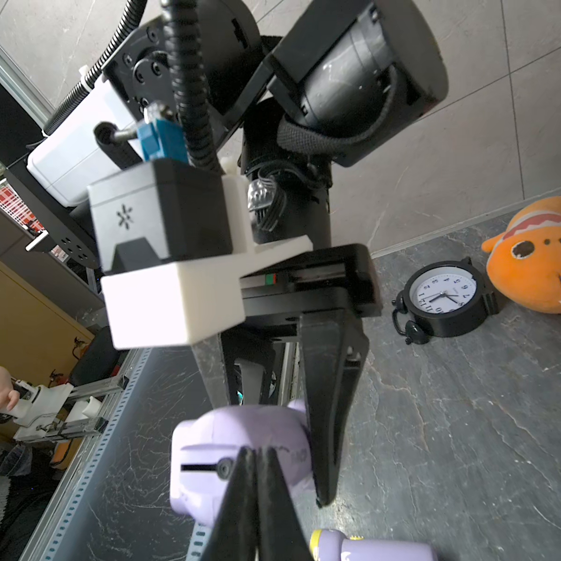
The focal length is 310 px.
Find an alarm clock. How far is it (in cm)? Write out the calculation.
Pixel: (447, 297)
Opposite edges: (432, 263), (451, 336)
Size in pixels = sqrt((451 - 432)^2 + (336 - 263)^2) = 75 px
Physical size ≈ 10.9 cm
Distance from the camera = focal length * physical size / size in pixels = 310 * 10.9 / 75 = 45.1 cm
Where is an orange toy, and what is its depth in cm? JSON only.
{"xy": [556, 258], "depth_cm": 33.8}
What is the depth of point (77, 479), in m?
0.70
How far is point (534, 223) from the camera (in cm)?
38.0
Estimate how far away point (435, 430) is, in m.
0.37
